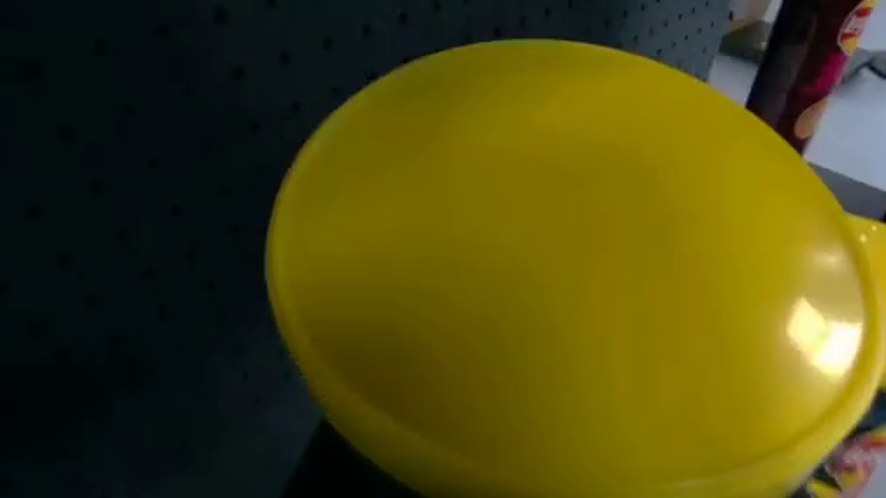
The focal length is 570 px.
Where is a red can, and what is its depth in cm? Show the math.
Location: (802, 53)
Endpoints: (769, 42), (839, 77)
Size in the image = √((839 - 769)² + (77 - 42)²) = 78 px
Physical size ≈ 6.5 cm
Depth = focal length · physical size / size in the image = 570 · 6.5 / 78 = 47.5 cm
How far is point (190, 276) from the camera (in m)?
0.311
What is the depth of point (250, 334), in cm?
36.1
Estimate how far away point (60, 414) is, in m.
0.296
